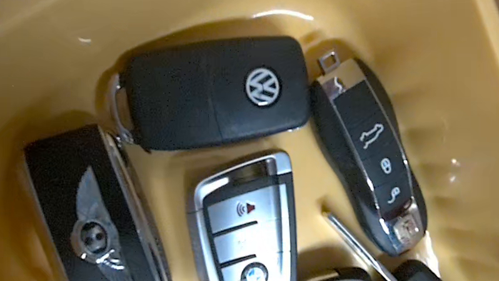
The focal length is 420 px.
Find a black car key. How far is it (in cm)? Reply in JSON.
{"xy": [210, 94], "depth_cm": 14.4}
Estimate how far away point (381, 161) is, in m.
0.163
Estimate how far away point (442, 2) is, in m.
0.128
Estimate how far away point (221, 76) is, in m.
0.144
